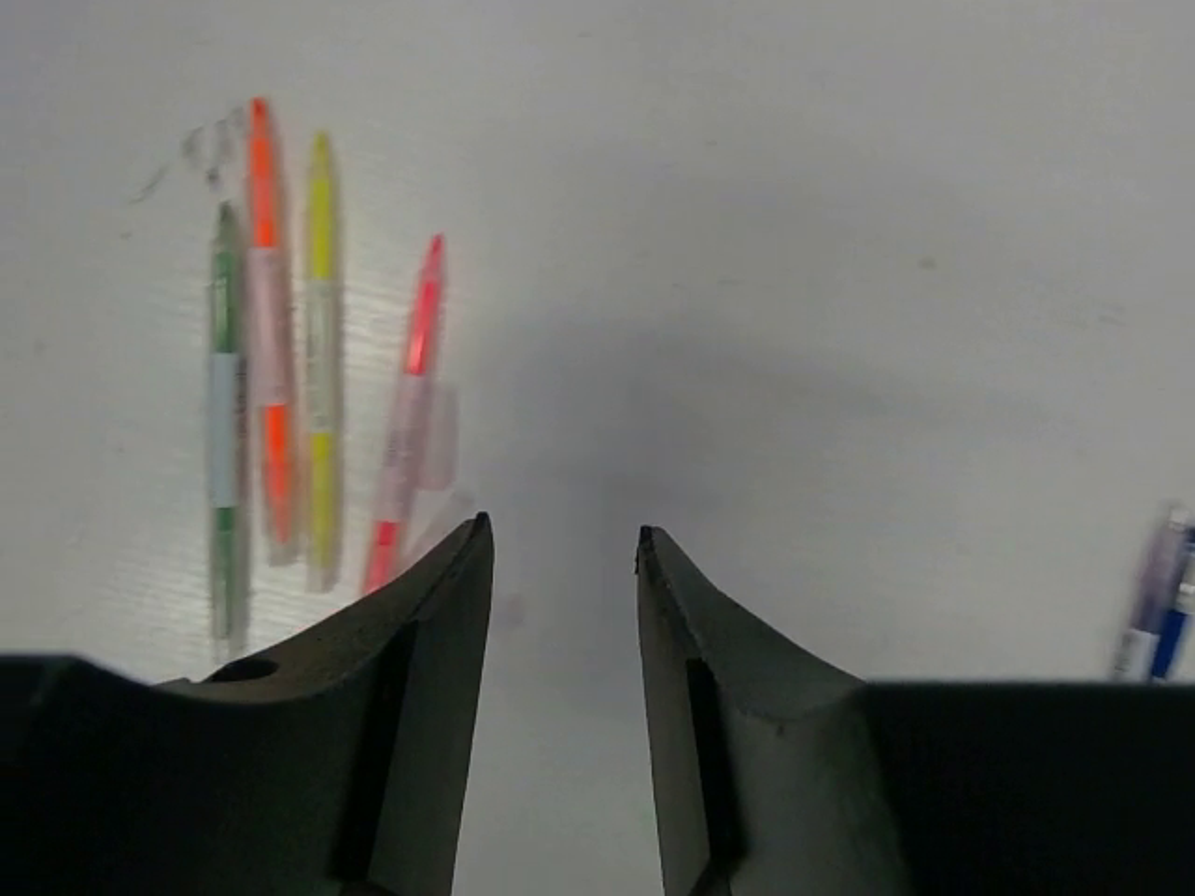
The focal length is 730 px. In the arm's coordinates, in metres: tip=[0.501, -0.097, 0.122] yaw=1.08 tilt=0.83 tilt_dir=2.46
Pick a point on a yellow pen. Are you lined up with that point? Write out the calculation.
Yellow pen: pixel (322, 182)
Where the gripper would land if lowered straight down: (519, 482)
Gap right in the picture ~ -0.063 m
Gap up in the picture ~ 0.096 m
Picture right, in the arm's axes = (cos(yaw), sin(yaw)) = (cos(1.08), sin(1.08)) = (0.471, 0.882)
Picture up, in the arm's axes = (-sin(yaw), cos(yaw)) = (-0.882, 0.471)
Move = gap right * picture right + gap up * picture up = -0.063 * (0.471, 0.882) + 0.096 * (-0.882, 0.471) = (-0.114, -0.010) m
New position = tip + move = (0.501, -0.097) + (-0.114, -0.010) = (0.387, -0.107) m
Length of the move = sqrt((-0.114)**2 + (-0.010)**2) = 0.114 m
Lined up (within 0.02 m)? 0.114 >= 0.02, so no
